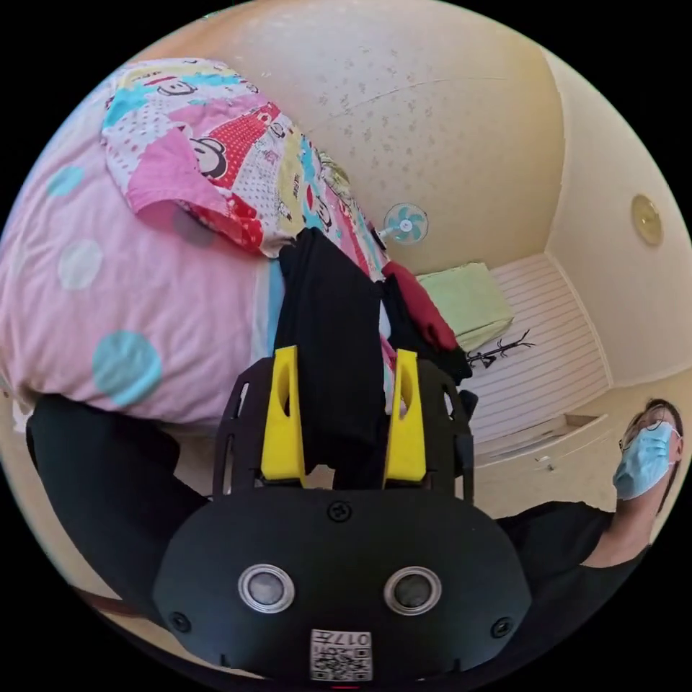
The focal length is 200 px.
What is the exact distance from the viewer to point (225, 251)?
0.202m

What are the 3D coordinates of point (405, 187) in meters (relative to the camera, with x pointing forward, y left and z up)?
(1.325, -0.452, 1.344)

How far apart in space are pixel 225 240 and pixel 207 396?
0.188 metres

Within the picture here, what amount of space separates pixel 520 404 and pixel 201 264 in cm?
269.7

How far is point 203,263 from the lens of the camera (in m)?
0.172

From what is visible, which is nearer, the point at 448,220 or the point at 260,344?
the point at 260,344

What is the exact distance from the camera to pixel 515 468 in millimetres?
944

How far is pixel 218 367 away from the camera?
0.175 metres

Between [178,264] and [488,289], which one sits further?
[488,289]

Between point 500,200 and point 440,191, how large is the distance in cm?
71.0

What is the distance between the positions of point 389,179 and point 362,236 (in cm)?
75.0

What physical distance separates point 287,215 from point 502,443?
2.577m

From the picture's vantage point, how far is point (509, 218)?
150.4cm

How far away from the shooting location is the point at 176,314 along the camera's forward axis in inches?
5.48

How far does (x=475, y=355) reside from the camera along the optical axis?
2079 mm

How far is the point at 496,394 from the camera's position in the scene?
192.9 cm

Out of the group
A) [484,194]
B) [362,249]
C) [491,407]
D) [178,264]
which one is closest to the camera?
[178,264]

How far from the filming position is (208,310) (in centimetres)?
17.2

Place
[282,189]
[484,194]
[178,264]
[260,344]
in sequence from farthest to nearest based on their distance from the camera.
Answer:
1. [484,194]
2. [282,189]
3. [260,344]
4. [178,264]

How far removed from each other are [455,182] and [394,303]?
160.8 cm

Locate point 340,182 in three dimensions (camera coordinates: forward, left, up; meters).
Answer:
(1.001, 0.063, 1.034)

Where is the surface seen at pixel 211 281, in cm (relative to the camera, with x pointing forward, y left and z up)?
(17.9, 14.8, 7.3)
